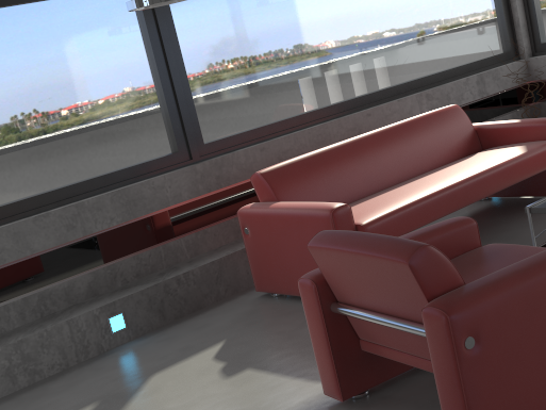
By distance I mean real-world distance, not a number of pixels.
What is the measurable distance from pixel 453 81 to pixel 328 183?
2.79m

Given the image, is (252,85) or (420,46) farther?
(420,46)

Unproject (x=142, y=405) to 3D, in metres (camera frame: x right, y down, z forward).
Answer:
(-0.72, 1.10, 5.25)

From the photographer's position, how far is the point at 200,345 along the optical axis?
6042mm

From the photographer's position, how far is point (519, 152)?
7095mm

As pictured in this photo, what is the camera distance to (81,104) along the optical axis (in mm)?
6824

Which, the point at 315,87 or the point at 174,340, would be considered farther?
the point at 315,87

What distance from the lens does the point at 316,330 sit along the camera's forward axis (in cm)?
449

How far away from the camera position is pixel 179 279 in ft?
22.2

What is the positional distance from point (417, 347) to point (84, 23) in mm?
3895

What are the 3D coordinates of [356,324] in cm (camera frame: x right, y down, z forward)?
(39, 57, 445)

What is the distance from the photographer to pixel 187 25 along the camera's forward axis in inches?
290

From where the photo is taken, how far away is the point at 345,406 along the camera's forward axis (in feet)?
14.9

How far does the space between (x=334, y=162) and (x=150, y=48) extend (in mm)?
1609

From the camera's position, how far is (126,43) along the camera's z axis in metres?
7.04

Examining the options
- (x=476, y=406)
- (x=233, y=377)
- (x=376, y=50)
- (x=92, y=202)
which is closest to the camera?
(x=476, y=406)

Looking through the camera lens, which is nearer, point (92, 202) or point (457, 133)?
point (92, 202)

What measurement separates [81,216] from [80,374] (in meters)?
1.16

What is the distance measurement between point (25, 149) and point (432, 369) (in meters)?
3.63

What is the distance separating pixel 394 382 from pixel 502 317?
1168 mm

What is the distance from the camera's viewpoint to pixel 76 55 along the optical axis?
22.3 ft

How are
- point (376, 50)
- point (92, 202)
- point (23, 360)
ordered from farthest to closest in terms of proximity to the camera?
point (376, 50)
point (92, 202)
point (23, 360)

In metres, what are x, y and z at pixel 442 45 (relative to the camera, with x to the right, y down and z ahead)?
(1.66, -1.56, 9.16)
